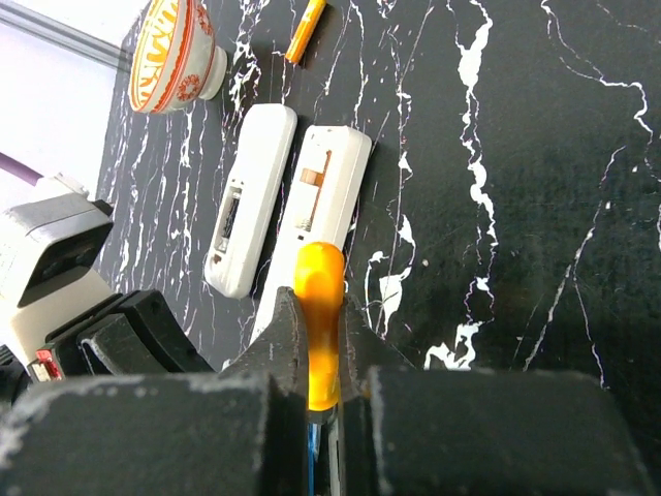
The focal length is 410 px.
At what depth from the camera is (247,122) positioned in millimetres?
279

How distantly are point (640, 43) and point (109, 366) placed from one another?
0.24 m

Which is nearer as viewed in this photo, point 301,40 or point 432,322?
point 432,322

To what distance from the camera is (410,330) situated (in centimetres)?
17.8

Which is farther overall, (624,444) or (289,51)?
(289,51)

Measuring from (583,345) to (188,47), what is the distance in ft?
1.08

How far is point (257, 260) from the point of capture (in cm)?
27.1

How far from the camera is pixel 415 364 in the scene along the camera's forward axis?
6.79 inches

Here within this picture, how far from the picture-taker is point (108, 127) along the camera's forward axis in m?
0.72

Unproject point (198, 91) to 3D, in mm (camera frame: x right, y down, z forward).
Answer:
(-119, -141, 353)

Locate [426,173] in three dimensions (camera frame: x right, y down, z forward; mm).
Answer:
(42, -36, 184)

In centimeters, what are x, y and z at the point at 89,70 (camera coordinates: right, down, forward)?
(-45.4, -33.6, 74.0)

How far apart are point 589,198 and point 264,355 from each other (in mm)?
116

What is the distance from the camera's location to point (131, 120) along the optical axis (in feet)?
1.98

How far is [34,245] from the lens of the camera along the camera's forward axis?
16.0 cm

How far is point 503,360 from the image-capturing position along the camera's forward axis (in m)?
0.15

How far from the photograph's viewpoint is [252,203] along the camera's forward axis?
0.859ft

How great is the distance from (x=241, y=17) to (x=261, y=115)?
0.16 m

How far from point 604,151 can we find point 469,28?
86 mm

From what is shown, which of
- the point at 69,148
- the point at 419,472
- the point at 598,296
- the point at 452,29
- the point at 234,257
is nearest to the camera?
the point at 419,472

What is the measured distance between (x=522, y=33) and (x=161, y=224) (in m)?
0.38

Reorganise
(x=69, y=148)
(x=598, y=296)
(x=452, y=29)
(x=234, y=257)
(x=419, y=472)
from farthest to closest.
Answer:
(x=69, y=148) → (x=234, y=257) → (x=452, y=29) → (x=598, y=296) → (x=419, y=472)

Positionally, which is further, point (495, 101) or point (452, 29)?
point (452, 29)
